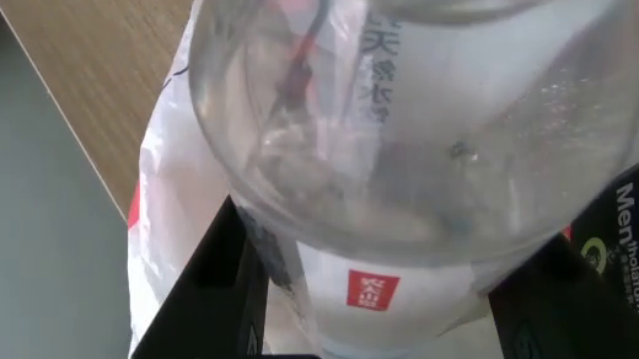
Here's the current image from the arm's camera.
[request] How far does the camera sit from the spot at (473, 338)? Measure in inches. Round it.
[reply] 8
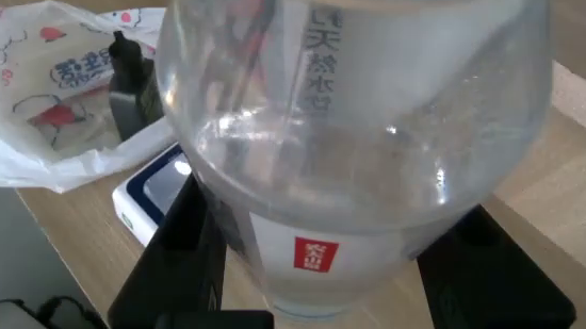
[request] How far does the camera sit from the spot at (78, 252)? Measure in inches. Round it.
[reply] 14
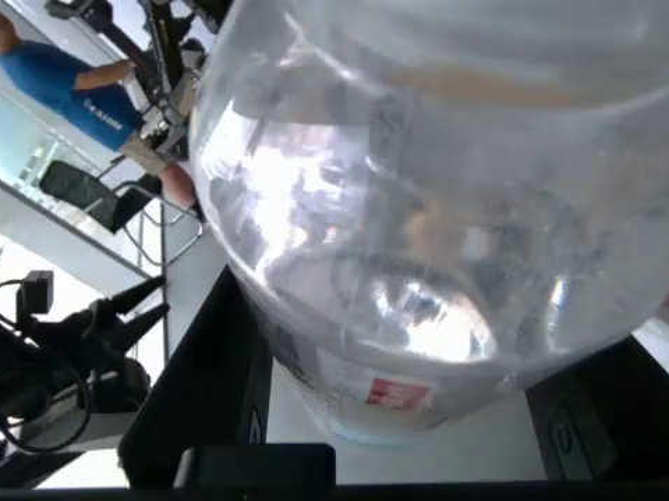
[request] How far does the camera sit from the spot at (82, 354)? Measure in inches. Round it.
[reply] 20
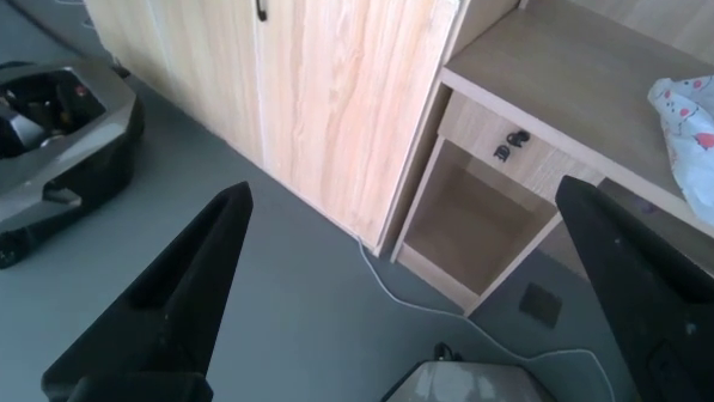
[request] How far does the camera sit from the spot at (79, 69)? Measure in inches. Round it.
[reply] 46
